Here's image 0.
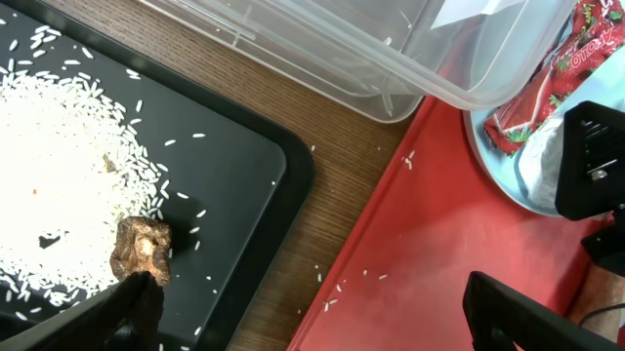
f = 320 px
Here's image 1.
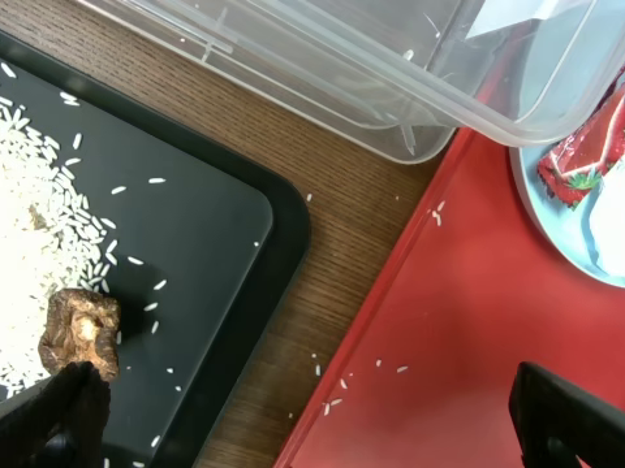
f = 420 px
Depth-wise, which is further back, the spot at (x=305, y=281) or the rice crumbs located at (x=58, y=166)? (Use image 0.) The spot at (x=305, y=281).
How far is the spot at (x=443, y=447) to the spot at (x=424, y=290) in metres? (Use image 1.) ~0.101 metres.
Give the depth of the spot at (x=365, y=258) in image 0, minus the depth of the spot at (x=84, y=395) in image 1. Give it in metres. 0.141 metres.
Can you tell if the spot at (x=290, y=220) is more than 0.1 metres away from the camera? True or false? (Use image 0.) True.
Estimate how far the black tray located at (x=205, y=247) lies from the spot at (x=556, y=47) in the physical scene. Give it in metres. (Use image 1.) ~0.156 metres.
